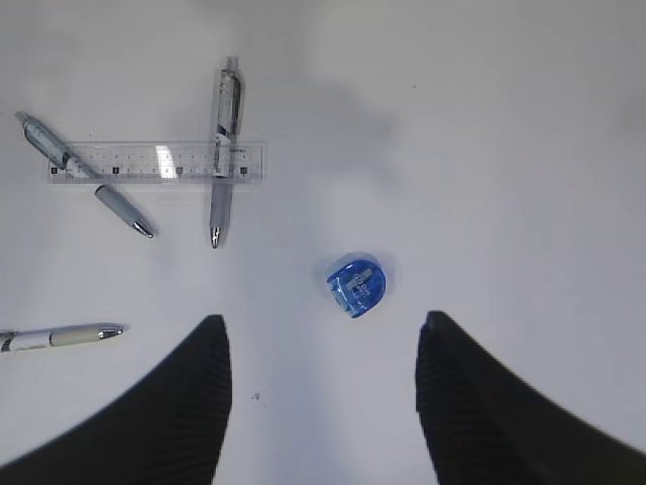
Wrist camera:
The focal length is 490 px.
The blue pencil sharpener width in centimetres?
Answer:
3.9 cm
